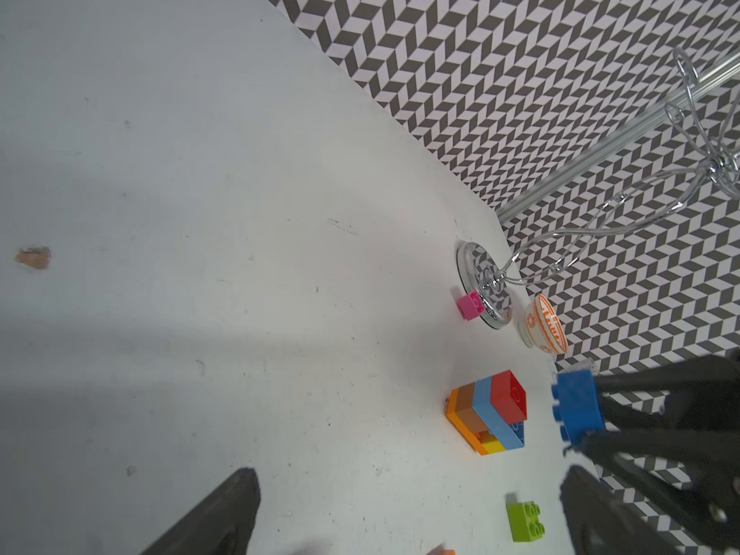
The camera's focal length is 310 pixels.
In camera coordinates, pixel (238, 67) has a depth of 31.0 cm.
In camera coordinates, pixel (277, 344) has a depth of 20.8 cm.
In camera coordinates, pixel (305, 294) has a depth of 24.4 cm.
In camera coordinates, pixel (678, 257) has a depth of 61.3 cm.
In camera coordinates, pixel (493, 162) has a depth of 72.0 cm.
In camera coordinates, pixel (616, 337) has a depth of 66.5 cm.
